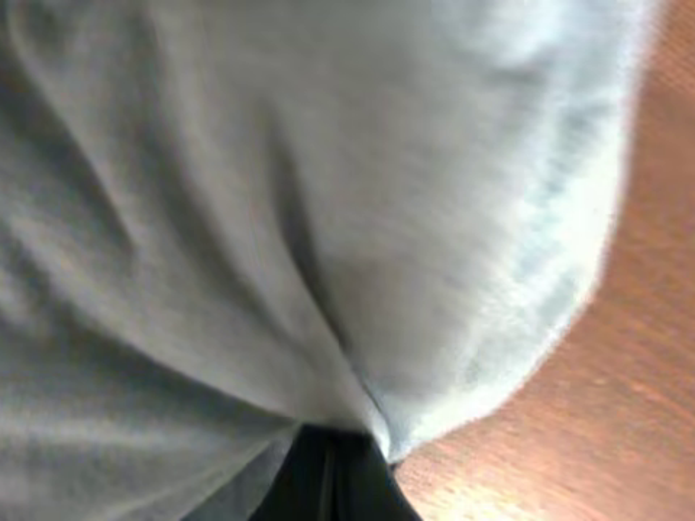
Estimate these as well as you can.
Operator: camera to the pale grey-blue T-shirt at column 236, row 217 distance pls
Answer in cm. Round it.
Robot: Close to 14 cm.
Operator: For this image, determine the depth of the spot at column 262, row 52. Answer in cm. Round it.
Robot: Its depth is about 13 cm.
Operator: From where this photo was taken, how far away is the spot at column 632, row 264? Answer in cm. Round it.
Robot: Around 17 cm.
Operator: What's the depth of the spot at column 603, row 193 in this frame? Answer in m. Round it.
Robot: 0.17 m.
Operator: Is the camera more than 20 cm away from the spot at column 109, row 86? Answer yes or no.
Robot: No
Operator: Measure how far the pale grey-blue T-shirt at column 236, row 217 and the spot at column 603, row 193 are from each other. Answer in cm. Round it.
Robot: The distance is about 13 cm.
